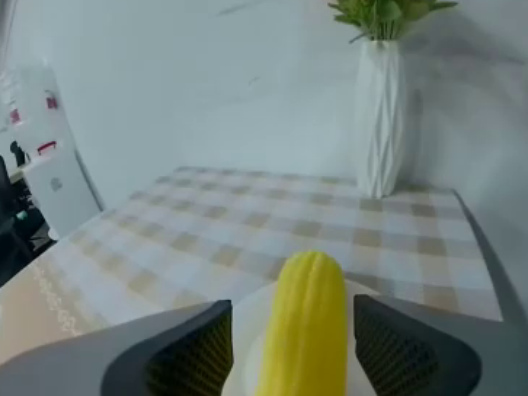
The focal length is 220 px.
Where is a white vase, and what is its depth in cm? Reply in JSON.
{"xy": [380, 133], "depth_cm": 26.1}
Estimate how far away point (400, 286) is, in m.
0.186
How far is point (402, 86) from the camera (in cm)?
23.1
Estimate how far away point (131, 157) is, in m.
0.654
